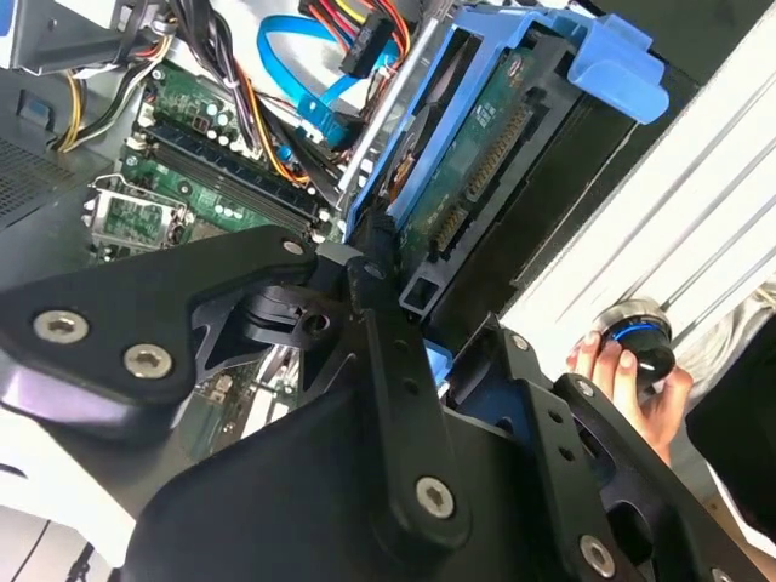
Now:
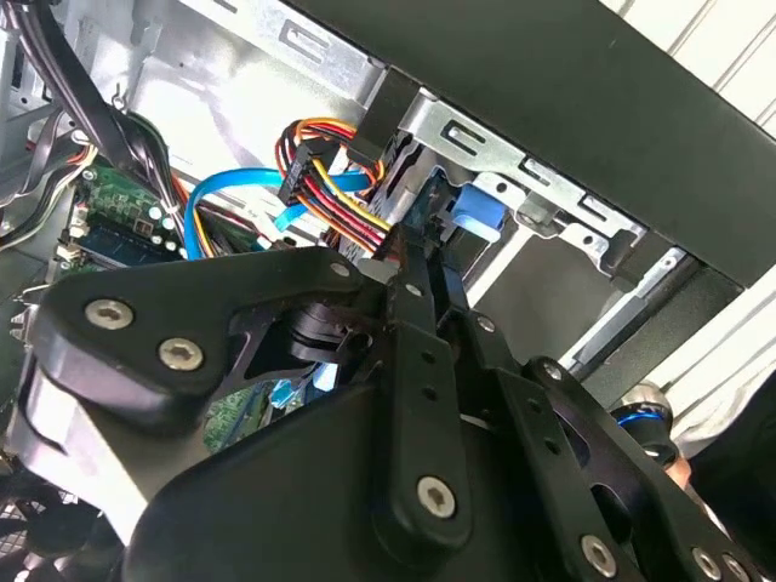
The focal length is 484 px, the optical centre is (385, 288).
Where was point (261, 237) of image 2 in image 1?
[304, 120]
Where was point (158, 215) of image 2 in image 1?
[214, 111]
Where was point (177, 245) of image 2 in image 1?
[229, 140]
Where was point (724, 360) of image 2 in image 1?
[719, 279]
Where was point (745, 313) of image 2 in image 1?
[737, 230]
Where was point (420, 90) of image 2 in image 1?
out of view
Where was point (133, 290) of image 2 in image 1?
on the gripper
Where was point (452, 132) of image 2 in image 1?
out of view
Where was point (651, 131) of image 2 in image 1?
out of view
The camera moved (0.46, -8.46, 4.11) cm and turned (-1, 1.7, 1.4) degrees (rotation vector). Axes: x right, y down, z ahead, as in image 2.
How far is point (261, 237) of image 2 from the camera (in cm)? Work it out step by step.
Match in image 1: (304, 120)
Lens distortion: small
With the camera's turn undone = (304, 120) rotated by (1, -1.7, -1.4) degrees = (284, 112)
Shift in y = 112 - 237 = -125 px
Pixels from centre = 112 - 288 = -176 px
Depth = (focal length * move down - pixels from centre * move ahead) / shift = (484 * (-8.46) - (-176) * 4.11) / (-125) = (-4094.64 - (-723.36)) / (-125) = -3371.28 / (-125) = 27.0 cm
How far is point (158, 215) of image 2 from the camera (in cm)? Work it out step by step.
Match in image 1: (214, 111)
Lens distortion: small
With the camera's turn undone = (214, 111) rotated by (1, -1.7, -1.4) degrees = (192, 104)
Shift in y = 104 - 215 = -111 px
Pixels from centre = 104 - 288 = -184 px
Depth = (focal length * move down - pixels from centre * move ahead) / shift = (484 * (-8.46) - (-184) * 4.11) / (-111) = (-4094.64 - (-756.24)) / (-111) = -3338.4 / (-111) = 30.1 cm
